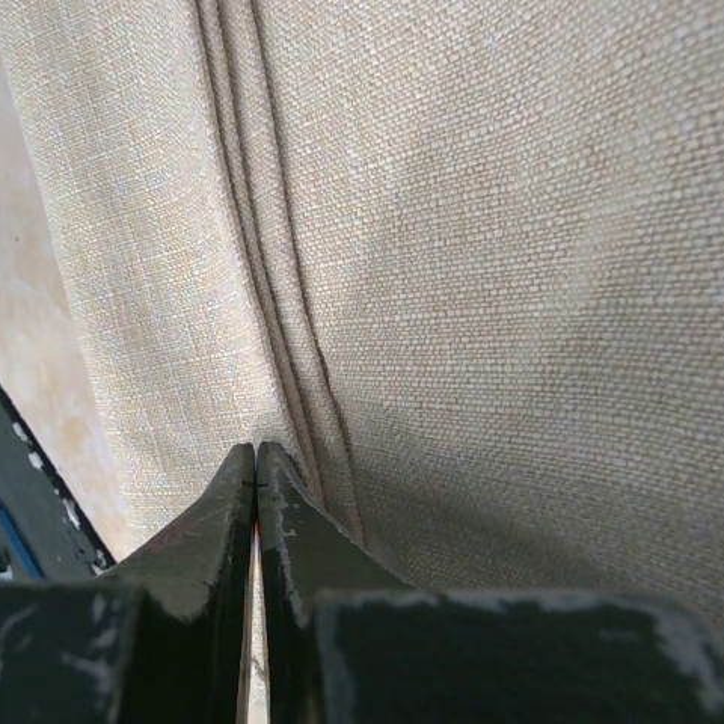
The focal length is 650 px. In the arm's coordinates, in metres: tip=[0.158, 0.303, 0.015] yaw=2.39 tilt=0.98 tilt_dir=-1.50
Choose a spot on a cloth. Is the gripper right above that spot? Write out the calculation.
Cloth: at (573, 302)
Going straight down, the gripper lands at: (272, 451)
Offset right in the image ≈ 0.066 m
Offset up in the image ≈ 0.044 m
Image right, in the arm's axes = (cos(yaw), sin(yaw)) = (cos(2.39), sin(2.39)) = (-0.731, 0.683)
Image up, in the arm's axes = (-sin(yaw), cos(yaw)) = (-0.683, -0.731)
Move = offset right · image right + offset up · image up = 0.066 · (-0.731, 0.683) + 0.044 · (-0.683, -0.731) = (-0.078, 0.013) m
New position = tip + move = (0.158, 0.303) + (-0.078, 0.013) = (0.080, 0.316) m
Distance to move = √((-0.078)² + 0.013²) = 0.079 m
Lined up (within 0.02 m)? 0.079 ≥ 0.02, so no
